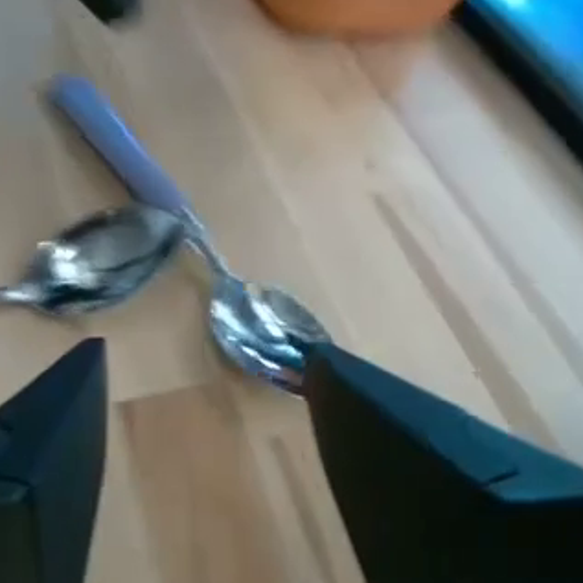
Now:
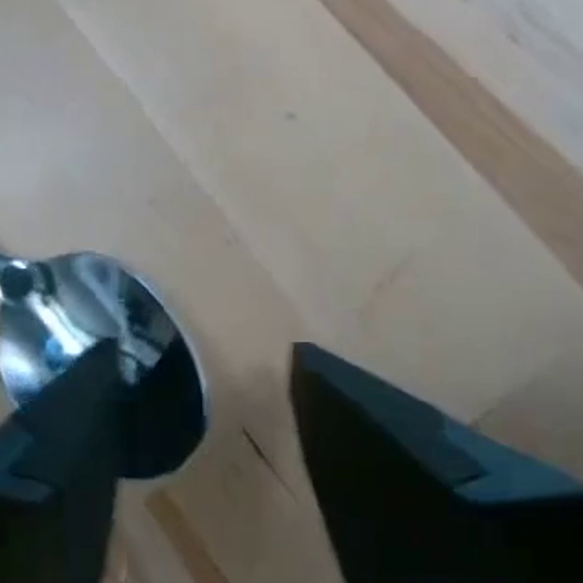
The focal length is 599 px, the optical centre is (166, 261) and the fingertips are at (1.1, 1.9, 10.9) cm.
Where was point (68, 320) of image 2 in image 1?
[275, 316]
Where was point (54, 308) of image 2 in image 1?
[265, 307]
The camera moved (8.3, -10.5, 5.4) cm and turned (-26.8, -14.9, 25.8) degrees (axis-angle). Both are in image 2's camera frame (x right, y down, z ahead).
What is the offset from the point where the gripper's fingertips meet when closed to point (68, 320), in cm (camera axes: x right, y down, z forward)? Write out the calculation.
In image 1: (275, 316)
Lens distortion: small
Without the rotation = (275, 316) rotated by (26.8, 14.9, -25.8) degrees = (410, -82)
Disparity in y = -82 − 320 = -402 px
Pixels from centre = -82 − 261 = -343 px
Depth = (focal length × move down − pixels from centre × move ahead) / disparity = (599 × (-10.5) − (-343) × 5.4) / (-402) = (-6289.5 − (-1852.2)) / (-402) = -4437.3 / (-402) = 11.0 cm
Right of the camera = (x − centre x) × depth / focal length = (68 − 166) × 11.0 / 599 = -1.8 cm
Down from the camera = (y − centre y) × depth / focal length = (320 − 261) × 11.0 / 599 = 1.1 cm
From the fingertips = (right, down, depth) − fingertips = (-1.8, 1.1, 11.0) − (1.1, 1.9, 10.9) = (-2.9, -0.8, 0.1) cm
If I closed now, would that point be between the fingertips? maybe
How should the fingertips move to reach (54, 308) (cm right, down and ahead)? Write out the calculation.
In image 1: (265, 307)
Lens distortion: small
Without the rotation = (265, 307) rotated by (26.8, 14.9, -25.8) degrees = (394, -86)
Disparity in y = -86 − 308 = -394 px
Pixels from centre = -86 − 261 = -347 px
Depth = (focal length × move down − pixels from centre × move ahead) / disparity = (599 × (-10.5) − (-347) × 5.4) / (-394) = (-6289.5 − (-1873.8)) / (-394) = -4415.7 / (-394) = 11.2 cm
Right of the camera = (x − centre x) × depth / focal length = (54 − 166) × 11.2 / 599 = -2.1 cm
Down from the camera = (y − centre y) × depth / focal length = (308 − 261) × 11.2 / 599 = 0.9 cm
From the fingertips = (right, down, depth) − fingertips = (-2.1, 0.9, 11.2) − (1.1, 1.9, 10.9) = (-3.2, -1.0, 0.3) cm
If I closed now, would that point be between the fingertips? maybe
